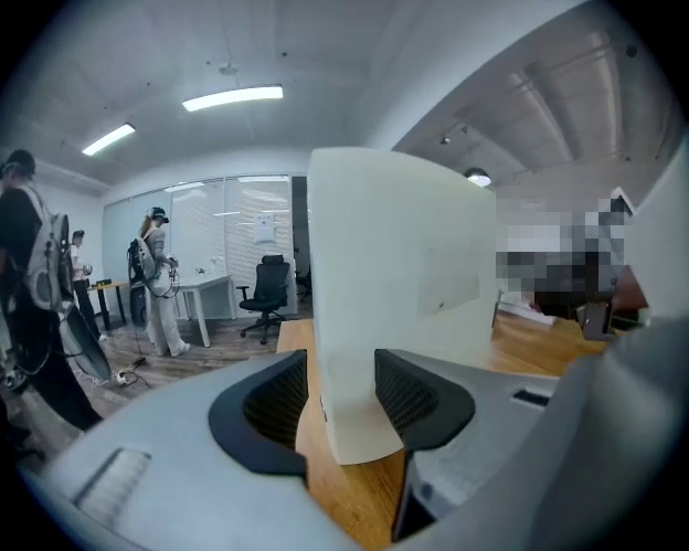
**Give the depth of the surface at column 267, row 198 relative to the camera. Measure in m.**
Approximately 2.41m.

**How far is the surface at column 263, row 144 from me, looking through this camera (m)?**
The camera is 2.22m from the surface at column 263, row 144.

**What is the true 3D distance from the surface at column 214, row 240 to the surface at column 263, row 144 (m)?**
1.82m

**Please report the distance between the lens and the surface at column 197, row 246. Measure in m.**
It's about 2.15m away.

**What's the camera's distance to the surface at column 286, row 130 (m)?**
I'd say 2.26m.

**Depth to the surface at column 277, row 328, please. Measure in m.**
Looks like 2.14m.

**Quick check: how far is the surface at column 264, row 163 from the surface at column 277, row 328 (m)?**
Roughly 2.62m in a straight line.

